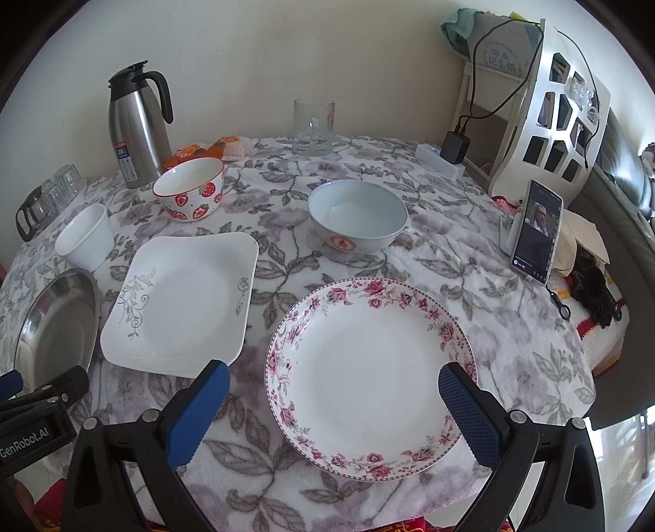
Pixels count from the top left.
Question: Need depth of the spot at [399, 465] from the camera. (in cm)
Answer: It's 14.8 cm away.

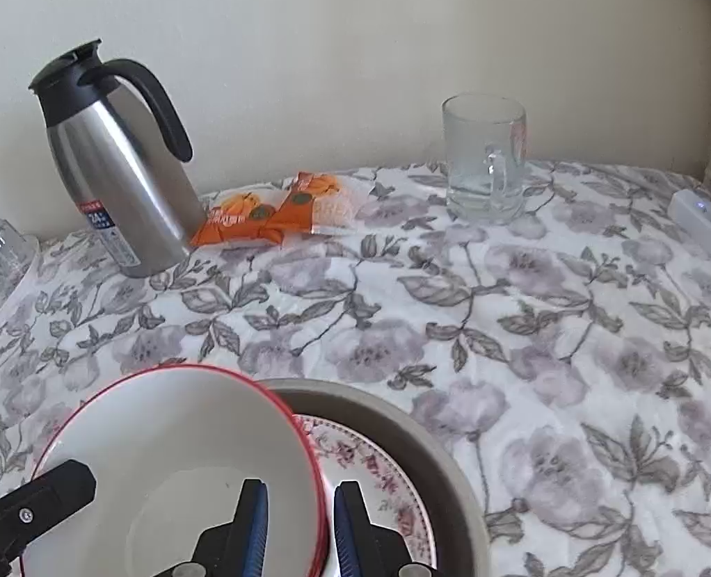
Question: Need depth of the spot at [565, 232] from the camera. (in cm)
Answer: It's 39.4 cm away.

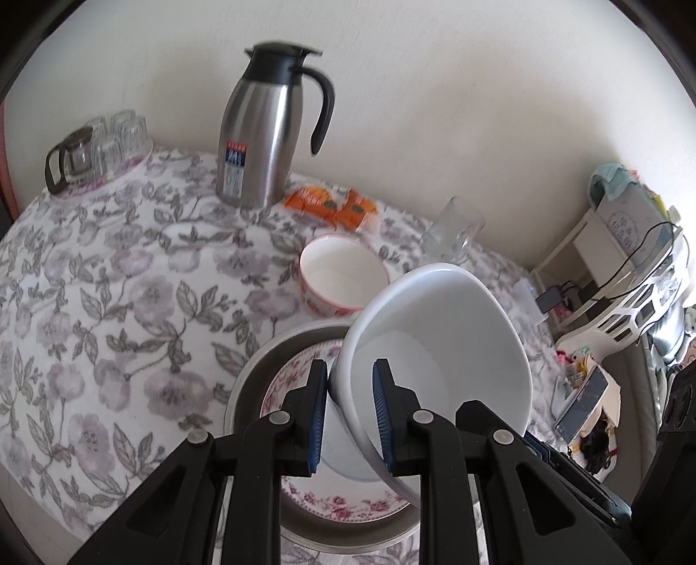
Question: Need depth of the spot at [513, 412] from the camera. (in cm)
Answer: It's 12.3 cm away.

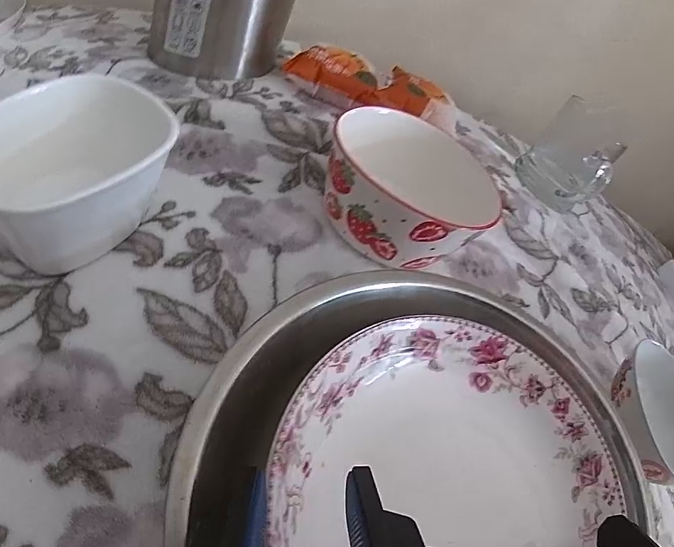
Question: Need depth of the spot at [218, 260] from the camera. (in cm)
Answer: It's 23.1 cm away.

